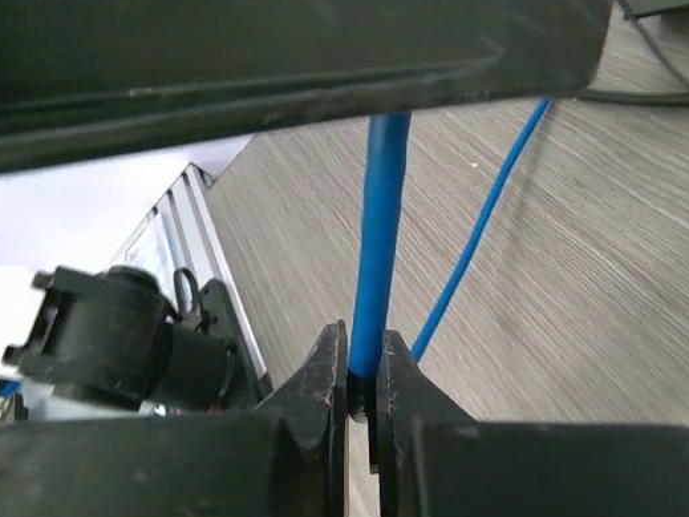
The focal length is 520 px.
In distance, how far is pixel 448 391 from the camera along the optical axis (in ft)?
0.96

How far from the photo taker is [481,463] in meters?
0.03

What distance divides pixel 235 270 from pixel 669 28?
1.241 ft

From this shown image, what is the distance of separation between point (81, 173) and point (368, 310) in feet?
1.99

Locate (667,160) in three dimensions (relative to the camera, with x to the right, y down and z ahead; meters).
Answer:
(0.169, -0.052, 0.262)

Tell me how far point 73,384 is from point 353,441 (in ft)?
0.56

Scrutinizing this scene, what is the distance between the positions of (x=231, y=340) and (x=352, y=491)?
0.17 meters

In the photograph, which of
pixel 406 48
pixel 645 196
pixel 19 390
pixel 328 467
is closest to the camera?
pixel 406 48

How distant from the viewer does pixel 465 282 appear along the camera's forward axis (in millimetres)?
315

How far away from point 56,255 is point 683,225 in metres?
0.66

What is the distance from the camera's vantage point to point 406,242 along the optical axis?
36.2 cm

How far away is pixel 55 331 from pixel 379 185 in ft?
0.99

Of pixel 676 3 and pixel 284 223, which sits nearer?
pixel 676 3

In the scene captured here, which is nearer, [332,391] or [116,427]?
[116,427]

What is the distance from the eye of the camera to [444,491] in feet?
0.12

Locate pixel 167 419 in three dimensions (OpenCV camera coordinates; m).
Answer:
(-0.012, 0.011, 0.035)

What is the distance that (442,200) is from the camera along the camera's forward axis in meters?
0.35

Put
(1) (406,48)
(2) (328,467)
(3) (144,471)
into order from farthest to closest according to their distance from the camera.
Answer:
(2) (328,467) → (1) (406,48) → (3) (144,471)

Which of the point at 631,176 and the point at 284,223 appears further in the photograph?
the point at 284,223

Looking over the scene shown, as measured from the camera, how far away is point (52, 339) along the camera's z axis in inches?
12.37

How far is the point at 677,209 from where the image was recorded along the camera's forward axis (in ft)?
0.82

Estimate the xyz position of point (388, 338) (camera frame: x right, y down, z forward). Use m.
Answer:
(0.011, 0.020, 0.130)

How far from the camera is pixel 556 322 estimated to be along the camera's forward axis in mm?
266
